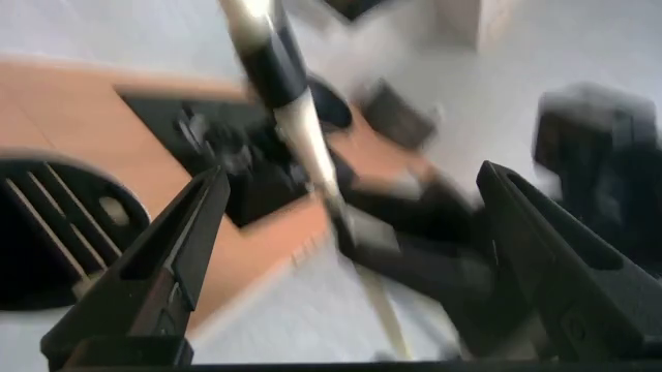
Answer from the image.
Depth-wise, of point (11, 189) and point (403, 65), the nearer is point (11, 189).
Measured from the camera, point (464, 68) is 128 centimeters away.
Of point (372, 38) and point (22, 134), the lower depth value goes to point (22, 134).
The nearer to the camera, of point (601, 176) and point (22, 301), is point (601, 176).
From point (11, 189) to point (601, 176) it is 36 centimeters.
